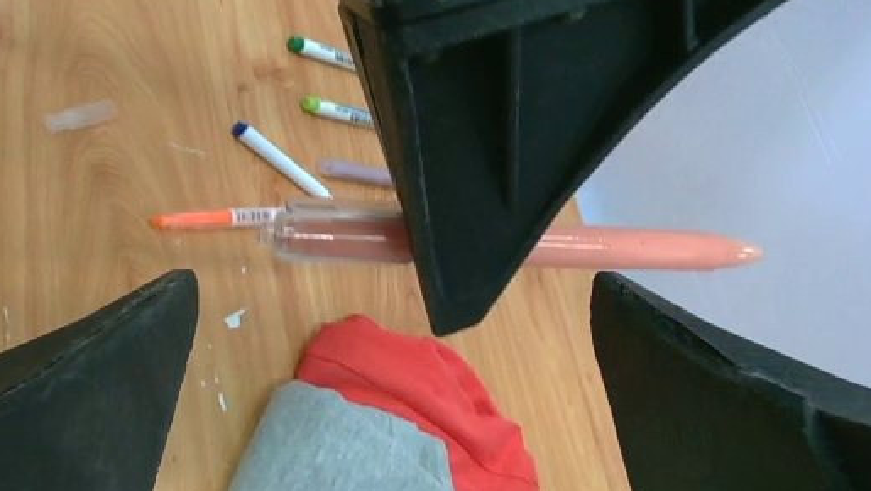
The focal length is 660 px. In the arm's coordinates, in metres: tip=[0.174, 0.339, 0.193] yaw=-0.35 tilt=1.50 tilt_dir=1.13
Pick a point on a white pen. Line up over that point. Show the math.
White pen: at (246, 134)
Going straight down, the gripper lands at: (27, 421)
Error right in the picture ≈ 0.068 m
Error up in the picture ≈ 0.174 m
Picture right, in the arm's axes = (cos(yaw), sin(yaw)) = (cos(-0.35), sin(-0.35)) = (0.939, -0.343)
Picture up, in the arm's axes = (-sin(yaw), cos(yaw)) = (0.343, 0.939)
Move = error right × picture right + error up × picture up = 0.068 × (0.939, -0.343) + 0.174 × (0.343, 0.939) = (0.124, 0.140) m
Target = tip + move = (0.174, 0.339) + (0.124, 0.140) = (0.298, 0.479) m
Length of the move = √(0.124² + 0.140²) = 0.187 m
Lined up before the move (within 0.02 m)? 0.187 ≥ 0.02, so no
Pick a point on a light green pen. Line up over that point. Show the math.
Light green pen: at (313, 104)
Going straight down, the gripper lands at: (27, 421)
Error right in the picture ≈ 0.113 m
Error up in the picture ≈ 0.225 m
Picture right, in the arm's axes = (cos(yaw), sin(yaw)) = (cos(-0.35), sin(-0.35)) = (0.939, -0.343)
Picture up, in the arm's axes = (-sin(yaw), cos(yaw)) = (0.343, 0.939)
Move = error right × picture right + error up × picture up = 0.113 × (0.939, -0.343) + 0.225 × (0.343, 0.939) = (0.183, 0.173) m
Target = tip + move = (0.174, 0.339) + (0.183, 0.173) = (0.357, 0.512) m
Length of the move = √(0.183² + 0.173²) = 0.252 m
Lined up before the move (within 0.02 m)? 0.252 ≥ 0.02, so no
